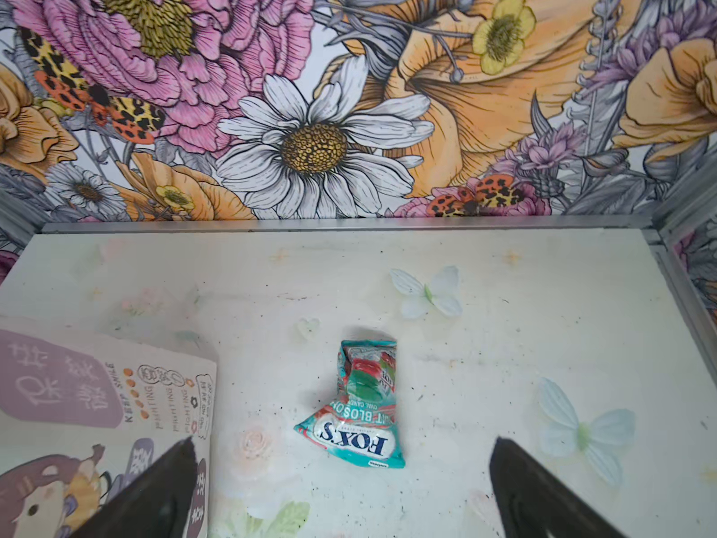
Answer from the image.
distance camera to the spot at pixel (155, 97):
396 mm
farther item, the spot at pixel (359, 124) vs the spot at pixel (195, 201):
the spot at pixel (195, 201)
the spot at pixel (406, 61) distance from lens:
357 mm
